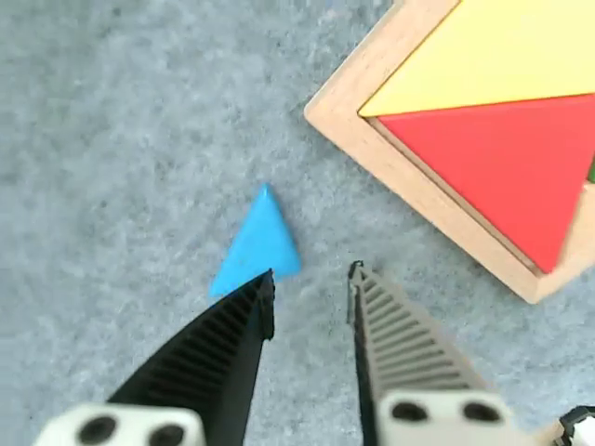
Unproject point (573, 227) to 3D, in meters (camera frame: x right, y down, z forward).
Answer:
(0.096, 0.002, 0.147)

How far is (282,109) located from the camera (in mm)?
121

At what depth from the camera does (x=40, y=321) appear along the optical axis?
0.513 ft

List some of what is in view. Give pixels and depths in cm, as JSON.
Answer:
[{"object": "small light-blue triangle", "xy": [259, 246], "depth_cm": 14.5}]

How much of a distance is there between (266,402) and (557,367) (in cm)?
14.2

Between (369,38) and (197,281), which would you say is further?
(197,281)

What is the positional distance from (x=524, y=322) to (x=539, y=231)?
59 millimetres

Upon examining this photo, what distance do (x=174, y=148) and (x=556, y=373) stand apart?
0.207m

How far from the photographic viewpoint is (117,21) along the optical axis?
0.105m

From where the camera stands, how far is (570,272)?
159 millimetres

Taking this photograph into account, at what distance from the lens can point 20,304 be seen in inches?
5.94

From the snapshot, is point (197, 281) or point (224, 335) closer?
point (224, 335)

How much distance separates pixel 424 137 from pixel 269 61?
0.049 m

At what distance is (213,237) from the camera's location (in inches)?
5.66

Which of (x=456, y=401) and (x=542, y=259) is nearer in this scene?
(x=456, y=401)

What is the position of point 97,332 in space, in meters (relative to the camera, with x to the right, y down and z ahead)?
(-0.077, 0.042, 0.162)

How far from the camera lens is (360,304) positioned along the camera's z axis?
0.352ft

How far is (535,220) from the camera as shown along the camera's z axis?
0.142 meters
